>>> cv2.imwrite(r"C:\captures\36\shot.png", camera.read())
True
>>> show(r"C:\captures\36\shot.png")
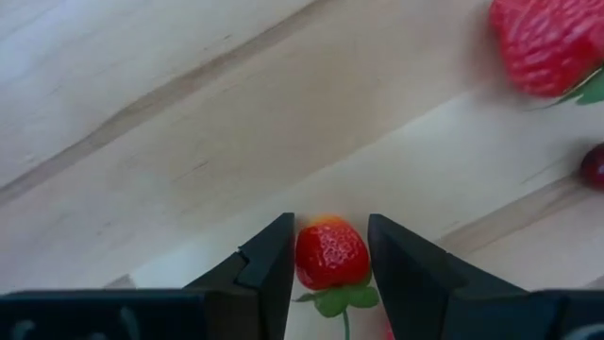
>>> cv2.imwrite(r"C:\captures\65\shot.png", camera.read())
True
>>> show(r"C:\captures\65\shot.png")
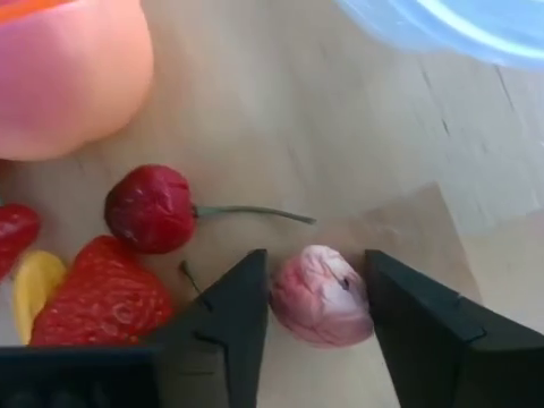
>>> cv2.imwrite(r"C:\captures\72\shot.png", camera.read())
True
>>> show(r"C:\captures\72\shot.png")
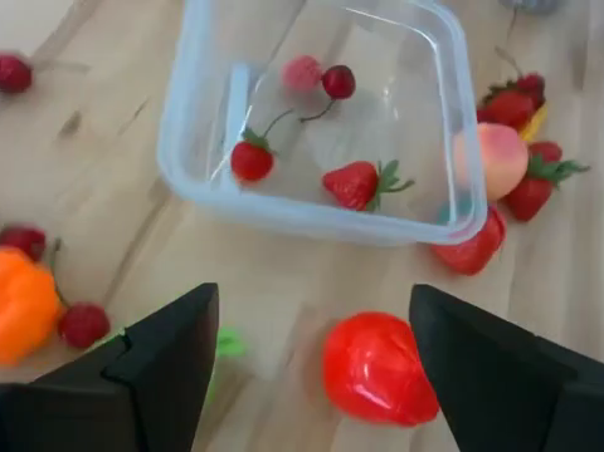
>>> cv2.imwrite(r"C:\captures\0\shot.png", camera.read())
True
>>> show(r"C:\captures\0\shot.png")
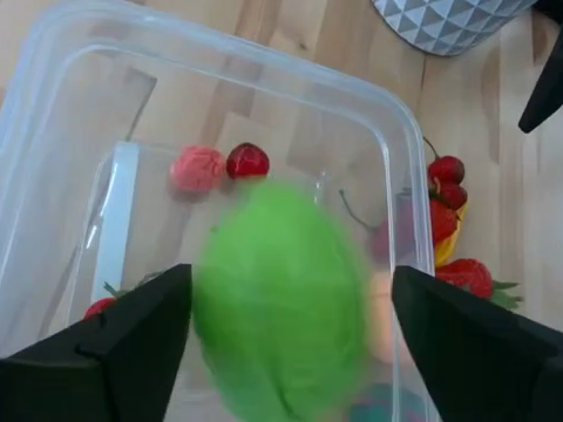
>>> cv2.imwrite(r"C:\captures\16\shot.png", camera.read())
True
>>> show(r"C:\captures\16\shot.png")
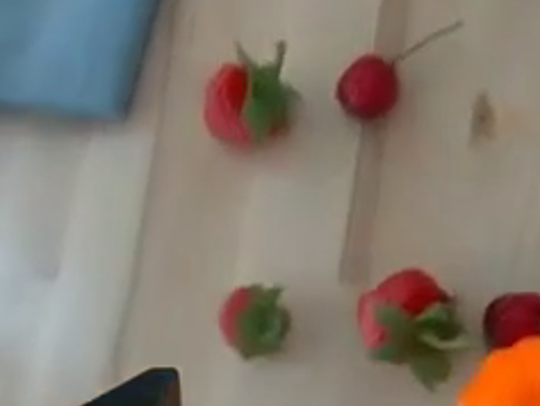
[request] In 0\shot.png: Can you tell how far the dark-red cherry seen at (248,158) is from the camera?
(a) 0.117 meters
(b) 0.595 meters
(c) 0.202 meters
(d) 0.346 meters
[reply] (c)
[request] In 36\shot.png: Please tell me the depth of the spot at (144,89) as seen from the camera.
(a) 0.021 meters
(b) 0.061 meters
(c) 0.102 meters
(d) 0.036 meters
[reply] (c)
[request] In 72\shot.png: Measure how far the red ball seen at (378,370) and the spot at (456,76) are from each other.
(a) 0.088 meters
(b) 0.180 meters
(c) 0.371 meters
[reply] (b)
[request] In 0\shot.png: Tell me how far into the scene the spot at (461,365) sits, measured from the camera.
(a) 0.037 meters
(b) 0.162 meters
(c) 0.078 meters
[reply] (c)
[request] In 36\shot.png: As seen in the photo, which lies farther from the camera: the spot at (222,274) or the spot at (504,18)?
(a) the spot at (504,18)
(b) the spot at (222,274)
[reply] (a)
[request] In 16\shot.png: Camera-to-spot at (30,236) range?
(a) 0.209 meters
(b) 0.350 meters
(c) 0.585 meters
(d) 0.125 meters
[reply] (b)
